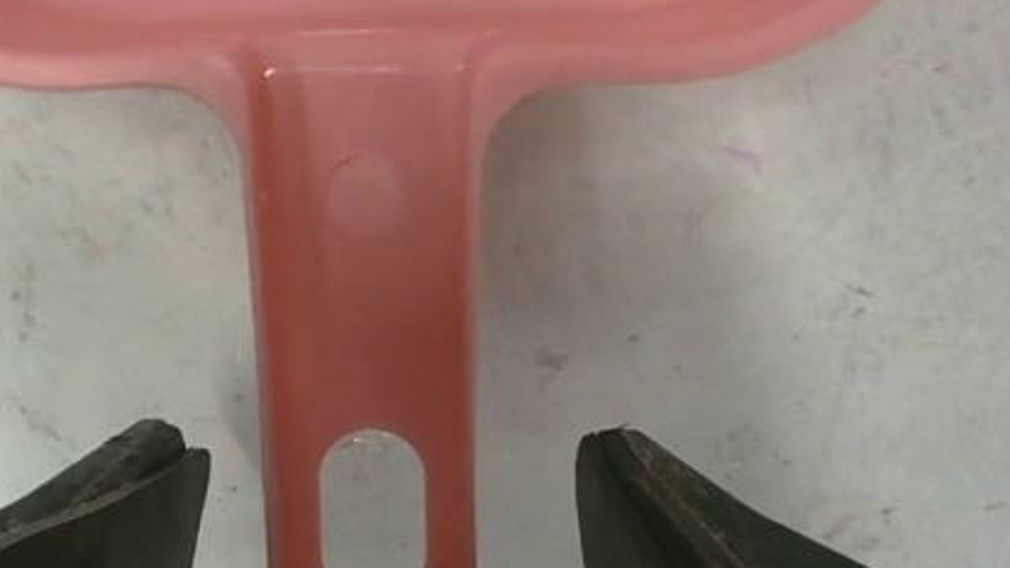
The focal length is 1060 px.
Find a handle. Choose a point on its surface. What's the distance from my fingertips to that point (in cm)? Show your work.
Where the fingertips would meet: pixel (383, 453), depth: about 14.9 cm
Handle: pixel (364, 130), depth: about 11.5 cm
Ahead = object depth - fingertip depth = 11.5 - 14.9 = -3.4 cm
Right of the fingertips: about -0.1 cm
Down from the fingertips: about -3.9 cm
Straight-line distance = sqrt(ahead^2 + right^2 + down^2) = sqrt((-3.4)^2 + (-0.1)^2 + (-3.9)^2) = 5.2 cm
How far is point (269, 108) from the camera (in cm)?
11.4
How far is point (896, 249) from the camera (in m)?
0.16
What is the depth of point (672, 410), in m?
0.17
